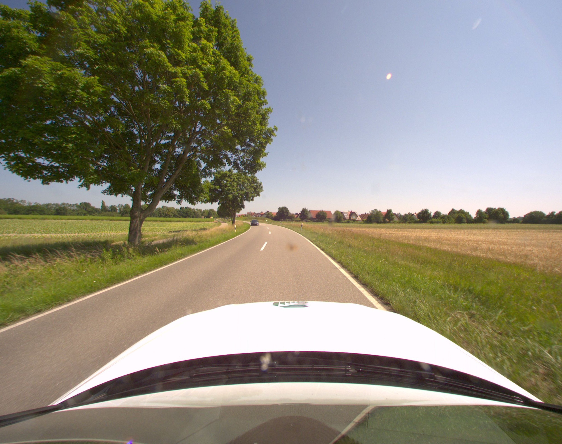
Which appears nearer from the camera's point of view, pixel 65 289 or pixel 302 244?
pixel 65 289

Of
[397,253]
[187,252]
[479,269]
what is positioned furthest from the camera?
[187,252]

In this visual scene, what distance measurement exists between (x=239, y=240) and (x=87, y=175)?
9636mm

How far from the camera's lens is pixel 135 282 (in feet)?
18.7

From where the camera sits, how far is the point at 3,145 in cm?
716

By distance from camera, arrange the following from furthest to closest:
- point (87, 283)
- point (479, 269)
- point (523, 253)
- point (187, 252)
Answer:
1. point (523, 253)
2. point (187, 252)
3. point (479, 269)
4. point (87, 283)

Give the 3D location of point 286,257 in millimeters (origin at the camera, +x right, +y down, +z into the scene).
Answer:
(233, 1379, 8726)

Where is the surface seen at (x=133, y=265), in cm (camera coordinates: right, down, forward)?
(-470, 136, 715)

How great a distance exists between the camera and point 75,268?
6890mm

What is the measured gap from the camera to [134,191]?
36.2ft

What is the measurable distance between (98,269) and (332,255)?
312 inches

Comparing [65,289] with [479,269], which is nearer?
[65,289]

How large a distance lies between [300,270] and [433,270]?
164 inches

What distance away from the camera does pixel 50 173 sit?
749cm

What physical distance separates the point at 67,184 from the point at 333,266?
11.4 meters

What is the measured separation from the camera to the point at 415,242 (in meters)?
16.3

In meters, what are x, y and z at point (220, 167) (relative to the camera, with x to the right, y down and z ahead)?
(-4.00, -3.55, 14.51)

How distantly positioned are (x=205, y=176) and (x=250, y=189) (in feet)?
75.6

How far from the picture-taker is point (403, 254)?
315 inches

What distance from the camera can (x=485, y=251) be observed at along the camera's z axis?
1188 centimetres

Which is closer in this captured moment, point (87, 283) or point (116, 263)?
point (87, 283)

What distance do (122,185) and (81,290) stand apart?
6.66m

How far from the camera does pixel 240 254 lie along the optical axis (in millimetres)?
9769
